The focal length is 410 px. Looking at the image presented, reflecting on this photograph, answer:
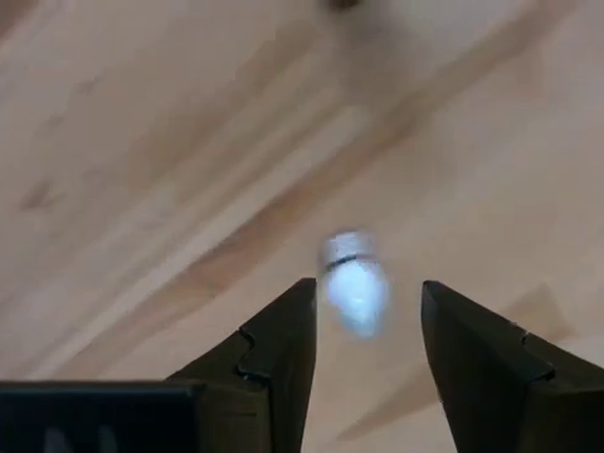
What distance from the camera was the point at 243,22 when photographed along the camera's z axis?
12.5 cm

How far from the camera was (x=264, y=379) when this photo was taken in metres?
0.062

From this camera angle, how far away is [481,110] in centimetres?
13.2

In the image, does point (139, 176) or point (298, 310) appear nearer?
point (298, 310)

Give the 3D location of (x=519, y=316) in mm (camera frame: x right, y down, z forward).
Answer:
(90, 37, 161)

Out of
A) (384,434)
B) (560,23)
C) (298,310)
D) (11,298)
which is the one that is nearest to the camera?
(298,310)

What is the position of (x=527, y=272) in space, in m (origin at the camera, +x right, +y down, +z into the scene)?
(0.090, 0.018, 0.154)

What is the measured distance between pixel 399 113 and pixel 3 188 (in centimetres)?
13.5

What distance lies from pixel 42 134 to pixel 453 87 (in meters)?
0.134

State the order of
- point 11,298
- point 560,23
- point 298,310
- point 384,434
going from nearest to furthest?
1. point 298,310
2. point 560,23
3. point 11,298
4. point 384,434

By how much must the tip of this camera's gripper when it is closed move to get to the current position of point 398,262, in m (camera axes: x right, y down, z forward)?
(0.017, -0.006, 0.045)

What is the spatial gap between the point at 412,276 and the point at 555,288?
0.198ft

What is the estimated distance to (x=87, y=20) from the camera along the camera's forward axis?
0.126 meters

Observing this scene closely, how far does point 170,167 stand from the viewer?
0.465 feet

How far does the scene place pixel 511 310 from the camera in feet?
0.525

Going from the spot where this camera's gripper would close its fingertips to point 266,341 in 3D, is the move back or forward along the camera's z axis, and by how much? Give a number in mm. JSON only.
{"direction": "back", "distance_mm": 36}

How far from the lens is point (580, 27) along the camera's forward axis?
122 millimetres

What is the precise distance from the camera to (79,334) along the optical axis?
16.6 centimetres

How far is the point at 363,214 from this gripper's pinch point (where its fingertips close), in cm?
4.6

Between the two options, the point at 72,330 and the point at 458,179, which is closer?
the point at 458,179

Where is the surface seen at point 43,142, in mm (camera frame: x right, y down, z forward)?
(-83, -27, 139)

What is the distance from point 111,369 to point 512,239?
168mm

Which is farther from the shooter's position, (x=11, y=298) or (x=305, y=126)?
(x=11, y=298)

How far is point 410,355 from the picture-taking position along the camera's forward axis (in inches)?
6.63

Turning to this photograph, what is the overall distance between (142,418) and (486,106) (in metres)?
0.135

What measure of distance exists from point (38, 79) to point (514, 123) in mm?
154

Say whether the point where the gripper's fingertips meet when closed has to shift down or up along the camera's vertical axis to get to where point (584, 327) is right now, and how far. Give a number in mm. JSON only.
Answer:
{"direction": "down", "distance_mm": 23}
